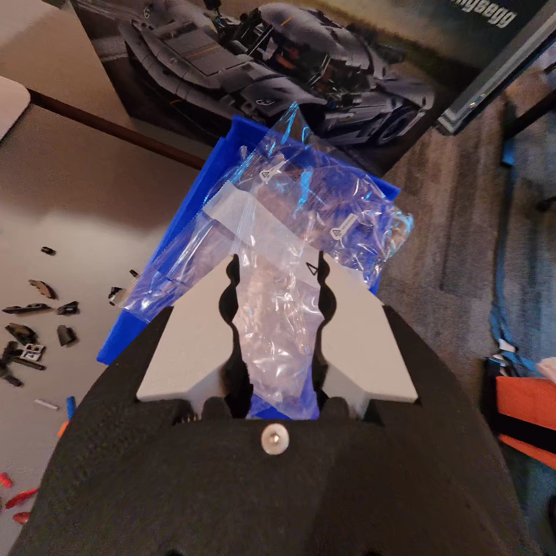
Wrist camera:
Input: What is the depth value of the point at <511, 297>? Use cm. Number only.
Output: 128.8
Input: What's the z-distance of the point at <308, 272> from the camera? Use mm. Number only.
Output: 119
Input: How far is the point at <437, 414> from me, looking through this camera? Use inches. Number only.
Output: 2.3
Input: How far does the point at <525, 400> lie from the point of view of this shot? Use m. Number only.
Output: 0.997
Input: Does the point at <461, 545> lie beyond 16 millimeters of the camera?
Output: yes
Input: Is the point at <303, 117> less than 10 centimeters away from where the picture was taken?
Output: no
